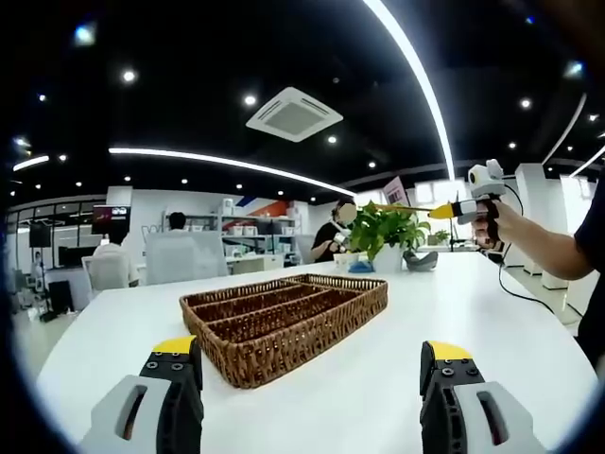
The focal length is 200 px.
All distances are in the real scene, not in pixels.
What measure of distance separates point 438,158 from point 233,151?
406.3 cm

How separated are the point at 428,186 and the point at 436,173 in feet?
1.34

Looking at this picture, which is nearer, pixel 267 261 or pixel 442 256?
pixel 442 256

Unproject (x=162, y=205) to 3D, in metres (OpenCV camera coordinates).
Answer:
(-3.296, -0.858, 3.386)

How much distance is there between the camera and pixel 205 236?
979 millimetres

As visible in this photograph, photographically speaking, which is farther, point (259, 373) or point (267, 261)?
point (267, 261)

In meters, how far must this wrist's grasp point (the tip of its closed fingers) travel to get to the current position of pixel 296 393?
0.09

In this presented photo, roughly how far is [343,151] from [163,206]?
3961mm

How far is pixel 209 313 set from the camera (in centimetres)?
27.8

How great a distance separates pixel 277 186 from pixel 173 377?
532.0cm

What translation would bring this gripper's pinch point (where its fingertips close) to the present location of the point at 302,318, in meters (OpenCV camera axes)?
(-0.015, 0.071, 0.191)

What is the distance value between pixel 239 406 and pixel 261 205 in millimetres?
5264

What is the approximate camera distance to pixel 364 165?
4030 millimetres

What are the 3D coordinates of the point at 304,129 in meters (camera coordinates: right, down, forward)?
(-0.108, -1.564, 2.370)

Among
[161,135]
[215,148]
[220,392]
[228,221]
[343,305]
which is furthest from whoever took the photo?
[228,221]

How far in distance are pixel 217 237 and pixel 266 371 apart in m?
1.00

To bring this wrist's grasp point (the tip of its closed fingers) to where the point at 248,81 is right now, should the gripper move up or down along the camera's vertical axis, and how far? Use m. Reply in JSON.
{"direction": "up", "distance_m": 1.838}

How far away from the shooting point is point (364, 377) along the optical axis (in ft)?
0.54

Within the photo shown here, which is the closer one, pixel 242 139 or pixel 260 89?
pixel 260 89

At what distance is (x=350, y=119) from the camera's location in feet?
8.08

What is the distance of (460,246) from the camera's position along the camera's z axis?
8.163 feet

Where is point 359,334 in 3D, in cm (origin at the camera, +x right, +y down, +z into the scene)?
(7.0, 13.3, 27.1)

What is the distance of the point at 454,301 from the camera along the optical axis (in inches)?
13.04

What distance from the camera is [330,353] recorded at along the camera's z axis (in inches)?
8.79

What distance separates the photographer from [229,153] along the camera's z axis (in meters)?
3.02

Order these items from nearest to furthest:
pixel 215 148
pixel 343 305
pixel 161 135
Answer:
pixel 343 305, pixel 161 135, pixel 215 148

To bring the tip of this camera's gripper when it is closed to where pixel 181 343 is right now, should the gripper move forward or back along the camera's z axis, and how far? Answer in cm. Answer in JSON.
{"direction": "back", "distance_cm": 4.1}
